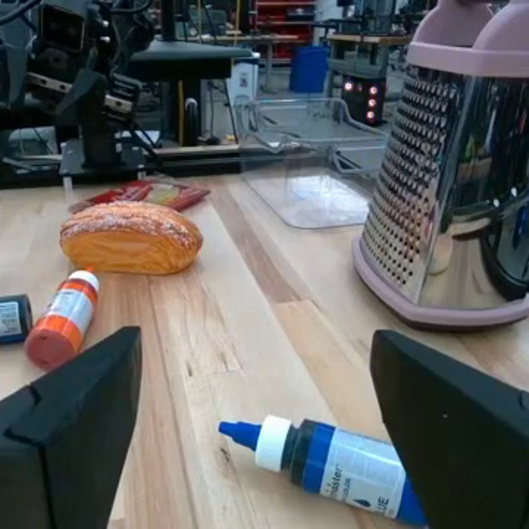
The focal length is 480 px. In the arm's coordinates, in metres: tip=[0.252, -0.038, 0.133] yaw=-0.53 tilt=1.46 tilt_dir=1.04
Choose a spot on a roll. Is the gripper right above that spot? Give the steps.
Roll: at (131, 237)
Going straight down, the gripper lands: below the image
Gap right in the image ≈ -0.087 m
Gap up in the image ≈ 0.315 m
Image right, in the arm's axes = (cos(yaw), sin(yaw)) = (cos(-0.53), sin(-0.53)) = (0.863, -0.506)
Image up, in the arm's axes = (-sin(yaw), cos(yaw)) = (0.506, 0.863)
Move = gap right × image right + gap up × image up = -0.087 × (0.863, -0.506) + 0.315 × (0.506, 0.863) = (0.084, 0.316) m
New position = tip + move = (0.252, -0.038) + (0.084, 0.316) = (0.336, 0.278) m
Length of the move = √(0.084² + 0.316²) = 0.327 m
Lined up (within 0.02 m)? 0.327 ≥ 0.02, so no
